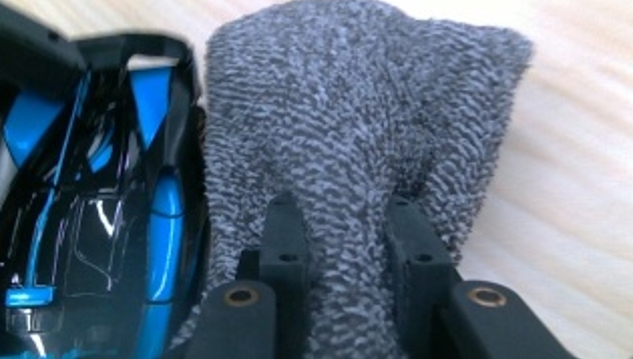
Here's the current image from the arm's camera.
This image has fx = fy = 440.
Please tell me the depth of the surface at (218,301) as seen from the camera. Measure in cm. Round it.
6
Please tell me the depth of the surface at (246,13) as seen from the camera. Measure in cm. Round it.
19
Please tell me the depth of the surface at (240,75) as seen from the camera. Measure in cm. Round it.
10
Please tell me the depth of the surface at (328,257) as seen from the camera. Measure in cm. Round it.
8
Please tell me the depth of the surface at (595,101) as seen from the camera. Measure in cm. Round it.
16
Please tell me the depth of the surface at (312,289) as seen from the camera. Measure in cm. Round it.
8
